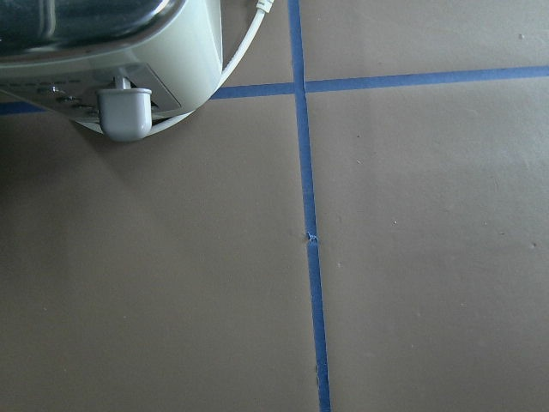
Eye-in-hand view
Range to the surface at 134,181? roughly 34.4 cm
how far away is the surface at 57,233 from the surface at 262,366 roughly 21.2 cm
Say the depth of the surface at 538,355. roughly 37.0 cm
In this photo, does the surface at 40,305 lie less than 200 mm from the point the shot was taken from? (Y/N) N
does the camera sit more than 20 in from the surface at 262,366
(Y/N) N
